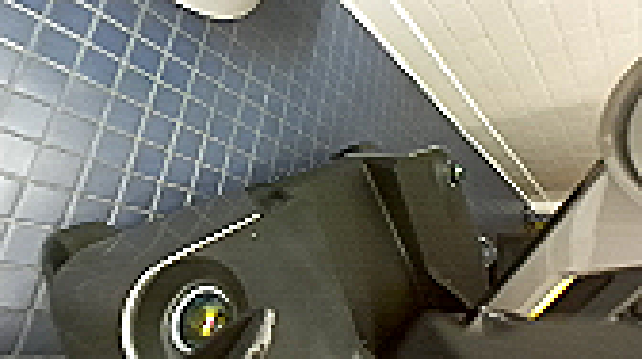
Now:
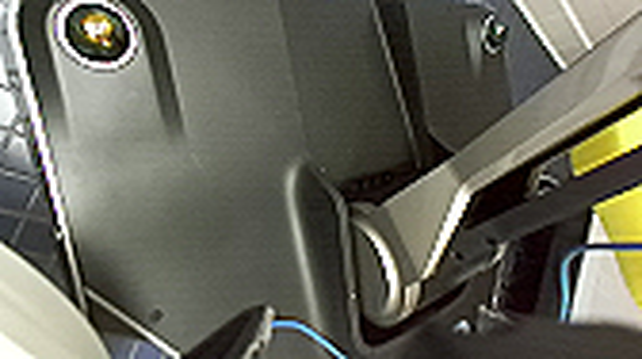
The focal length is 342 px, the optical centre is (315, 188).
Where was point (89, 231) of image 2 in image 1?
out of view
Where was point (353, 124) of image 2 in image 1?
[376, 288]
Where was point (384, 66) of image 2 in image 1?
[384, 224]
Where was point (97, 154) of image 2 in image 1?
out of view
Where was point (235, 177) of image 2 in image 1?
out of view
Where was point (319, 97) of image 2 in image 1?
[349, 276]
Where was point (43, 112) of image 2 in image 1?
out of view
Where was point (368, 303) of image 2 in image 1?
out of view
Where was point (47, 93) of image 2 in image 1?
out of view
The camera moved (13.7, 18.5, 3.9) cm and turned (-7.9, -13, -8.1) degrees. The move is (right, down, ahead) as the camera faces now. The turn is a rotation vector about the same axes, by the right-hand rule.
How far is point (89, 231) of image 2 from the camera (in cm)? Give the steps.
Match in image 1: out of view, so can't triangulate
Depth by eye ≈ 27.7 cm
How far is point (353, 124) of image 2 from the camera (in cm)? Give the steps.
Match in image 1: (376, 288)
Lens distortion: small
Without the rotation = (376, 288) rotated by (7.9, 13, 8.1) degrees = (445, 256)
Disparity in y = 256 − 124 = 132 px
Pixels from centre = 256 − 188 = 68 px
Depth = (focal length × move down − pixels from centre × move ahead) / disparity = (342 × 18.5 − 68 × 3.9) / 132 = (6327 − 265.2) / 132 = 6061.8 / 132 = 45.9 cm
